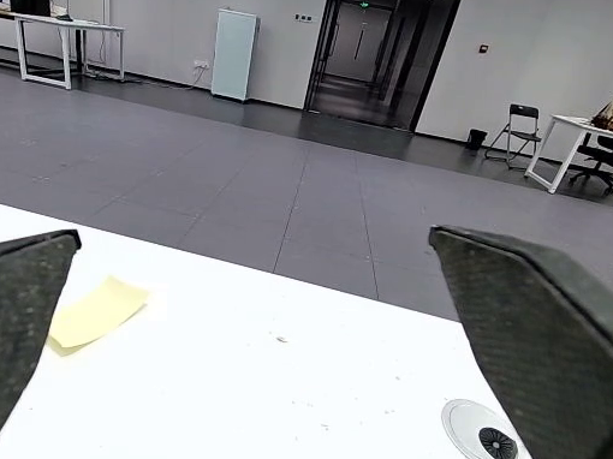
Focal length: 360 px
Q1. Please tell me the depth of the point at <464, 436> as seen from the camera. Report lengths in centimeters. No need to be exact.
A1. 29 cm.

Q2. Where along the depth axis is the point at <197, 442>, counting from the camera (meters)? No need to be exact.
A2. 0.23 m.

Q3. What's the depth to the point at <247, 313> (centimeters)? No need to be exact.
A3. 35 cm.

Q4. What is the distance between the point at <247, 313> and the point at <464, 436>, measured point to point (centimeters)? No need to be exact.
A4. 20 cm.

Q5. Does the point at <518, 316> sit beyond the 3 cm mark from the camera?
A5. Yep.

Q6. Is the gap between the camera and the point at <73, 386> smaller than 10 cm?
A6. Nope.

